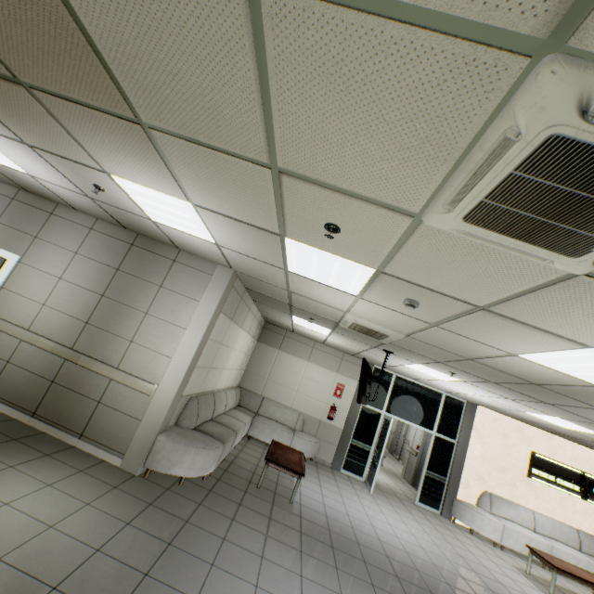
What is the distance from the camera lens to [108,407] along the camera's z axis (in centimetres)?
444

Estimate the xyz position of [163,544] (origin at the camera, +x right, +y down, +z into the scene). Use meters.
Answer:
(-1.39, 2.58, 3.10)

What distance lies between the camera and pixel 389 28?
1.02m

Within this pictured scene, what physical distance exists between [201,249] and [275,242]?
5.92 ft

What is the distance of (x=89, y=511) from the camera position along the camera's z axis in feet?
10.3

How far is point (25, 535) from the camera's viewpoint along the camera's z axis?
256 centimetres

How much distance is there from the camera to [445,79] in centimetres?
110

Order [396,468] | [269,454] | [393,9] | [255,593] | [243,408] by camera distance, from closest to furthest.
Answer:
[393,9], [255,593], [269,454], [243,408], [396,468]

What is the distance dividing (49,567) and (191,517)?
1639 mm

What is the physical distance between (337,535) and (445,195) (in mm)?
5437

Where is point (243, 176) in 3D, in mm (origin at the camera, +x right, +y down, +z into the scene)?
(-398, -897, 2217)

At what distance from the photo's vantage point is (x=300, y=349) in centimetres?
962

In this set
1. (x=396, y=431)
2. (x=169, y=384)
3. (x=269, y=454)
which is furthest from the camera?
(x=396, y=431)

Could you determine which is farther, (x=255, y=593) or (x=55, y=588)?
(x=255, y=593)

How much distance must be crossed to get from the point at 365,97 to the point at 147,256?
473 cm

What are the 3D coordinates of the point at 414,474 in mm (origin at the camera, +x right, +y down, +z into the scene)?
(4262, 6452, 10781)

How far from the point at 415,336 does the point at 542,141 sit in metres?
3.73

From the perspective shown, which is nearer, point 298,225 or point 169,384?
point 298,225

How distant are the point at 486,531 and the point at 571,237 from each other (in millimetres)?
9389

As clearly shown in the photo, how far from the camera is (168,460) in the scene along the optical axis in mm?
4266

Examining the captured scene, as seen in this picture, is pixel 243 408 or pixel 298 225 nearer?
pixel 298 225

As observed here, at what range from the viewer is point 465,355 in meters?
4.44

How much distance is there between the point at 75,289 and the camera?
491 cm
